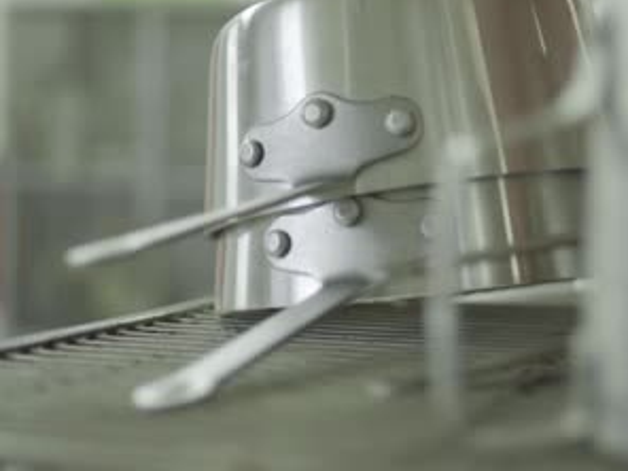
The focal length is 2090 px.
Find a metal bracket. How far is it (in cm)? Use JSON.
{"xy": [329, 138], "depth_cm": 97.4}
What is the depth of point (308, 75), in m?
0.983
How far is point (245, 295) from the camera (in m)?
1.024
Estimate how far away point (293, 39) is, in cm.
99.1
